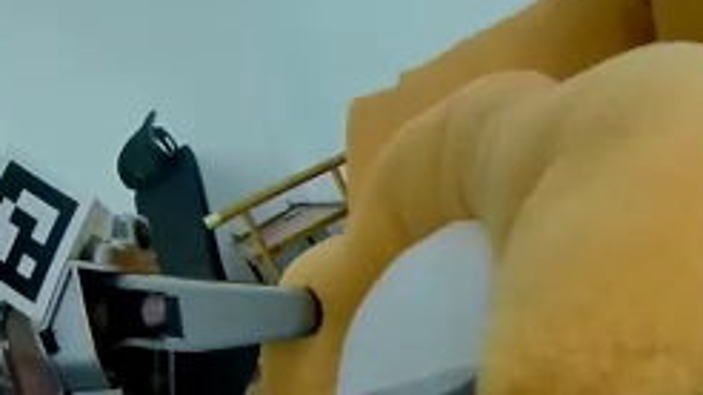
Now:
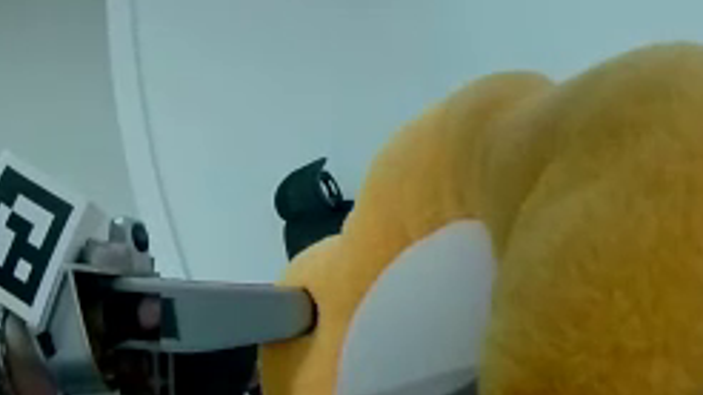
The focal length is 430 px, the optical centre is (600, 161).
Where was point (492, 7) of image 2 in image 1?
out of view
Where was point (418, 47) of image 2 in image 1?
out of view
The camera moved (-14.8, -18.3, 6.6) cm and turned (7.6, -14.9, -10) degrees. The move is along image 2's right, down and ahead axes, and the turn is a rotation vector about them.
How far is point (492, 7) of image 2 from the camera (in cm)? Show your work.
In image 1: out of view, so can't triangulate
Depth by eye: about 91.4 cm
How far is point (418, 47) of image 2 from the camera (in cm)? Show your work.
In image 1: out of view, so can't triangulate
Depth by eye: about 136.3 cm
